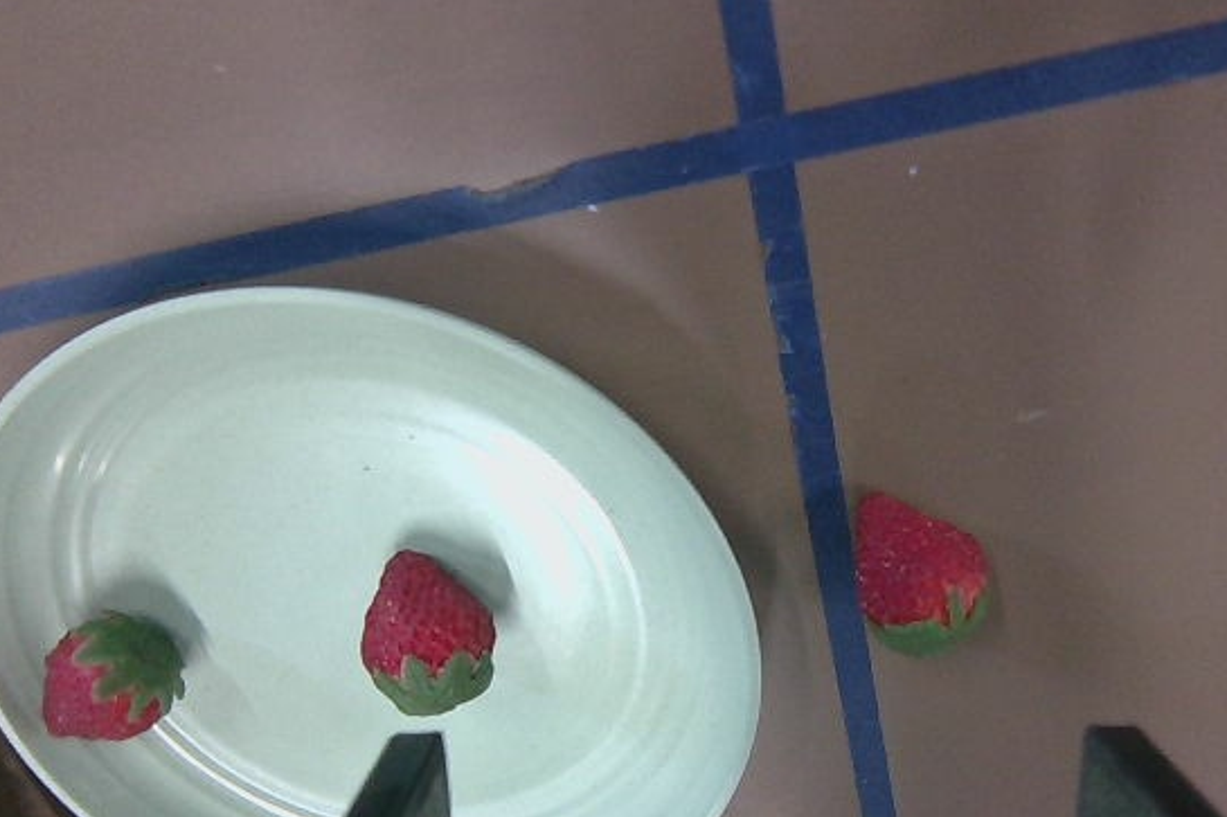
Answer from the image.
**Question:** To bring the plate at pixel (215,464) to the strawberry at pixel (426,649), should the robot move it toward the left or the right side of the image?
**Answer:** right

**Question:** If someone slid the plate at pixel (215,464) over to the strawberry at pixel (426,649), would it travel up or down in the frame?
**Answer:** down

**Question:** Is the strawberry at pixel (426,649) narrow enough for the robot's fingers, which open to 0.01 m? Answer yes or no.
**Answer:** no

